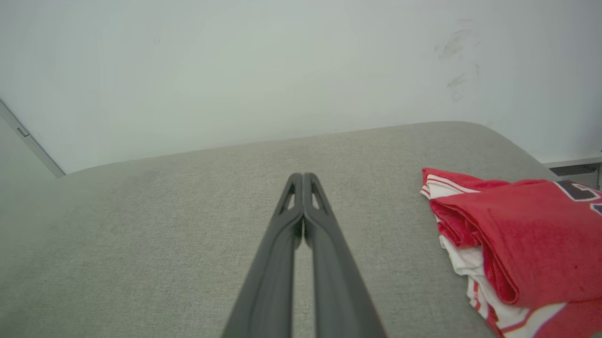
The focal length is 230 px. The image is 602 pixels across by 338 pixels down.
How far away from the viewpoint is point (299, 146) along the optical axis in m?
0.471

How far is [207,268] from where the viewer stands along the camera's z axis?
26.3 centimetres

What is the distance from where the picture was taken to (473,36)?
54.0 centimetres

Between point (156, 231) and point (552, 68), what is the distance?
0.968 m

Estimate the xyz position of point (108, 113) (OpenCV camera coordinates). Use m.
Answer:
(-0.613, -0.169, 0.715)

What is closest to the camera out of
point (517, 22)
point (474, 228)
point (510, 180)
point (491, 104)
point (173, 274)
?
point (474, 228)

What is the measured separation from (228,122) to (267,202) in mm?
449

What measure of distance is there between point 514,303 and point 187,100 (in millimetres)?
770

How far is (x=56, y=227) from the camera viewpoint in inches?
14.94

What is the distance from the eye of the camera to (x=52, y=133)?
0.772m

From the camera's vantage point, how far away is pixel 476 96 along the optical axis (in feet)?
2.023

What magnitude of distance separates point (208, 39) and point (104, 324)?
60.6 cm

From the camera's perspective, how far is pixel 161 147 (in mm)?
772

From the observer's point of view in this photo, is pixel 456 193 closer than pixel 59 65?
Yes

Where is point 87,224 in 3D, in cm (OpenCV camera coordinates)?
(-35.5, 9.8, 37.0)

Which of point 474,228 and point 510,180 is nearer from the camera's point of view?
point 474,228

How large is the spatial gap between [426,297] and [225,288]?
19.9 centimetres

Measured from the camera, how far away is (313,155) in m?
0.428

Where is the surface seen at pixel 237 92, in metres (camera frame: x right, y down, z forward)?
(-0.176, -0.211, 0.650)

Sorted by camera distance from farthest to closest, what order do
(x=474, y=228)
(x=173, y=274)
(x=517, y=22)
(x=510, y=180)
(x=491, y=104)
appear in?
(x=491, y=104) → (x=517, y=22) → (x=510, y=180) → (x=173, y=274) → (x=474, y=228)

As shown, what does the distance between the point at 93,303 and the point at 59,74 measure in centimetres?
76.4

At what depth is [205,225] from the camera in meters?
0.318

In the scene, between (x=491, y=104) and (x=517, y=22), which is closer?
(x=517, y=22)
